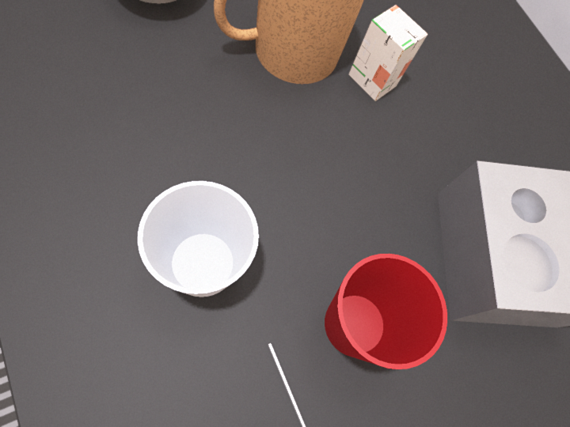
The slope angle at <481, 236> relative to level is 90 deg.
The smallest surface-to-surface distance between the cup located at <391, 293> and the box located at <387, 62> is 19.2 cm.
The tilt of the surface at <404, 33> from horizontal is 0 deg.
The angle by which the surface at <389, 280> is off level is 82 deg.
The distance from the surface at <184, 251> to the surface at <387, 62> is 25.2 cm.
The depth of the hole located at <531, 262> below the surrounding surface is 0.7 cm.
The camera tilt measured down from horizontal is 67 deg.
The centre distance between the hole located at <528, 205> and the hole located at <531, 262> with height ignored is 4.8 cm.
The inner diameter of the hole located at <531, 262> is 4.6 cm.
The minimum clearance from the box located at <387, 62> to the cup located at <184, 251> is 20.4 cm.
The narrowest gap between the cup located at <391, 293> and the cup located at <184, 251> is 6.0 cm.
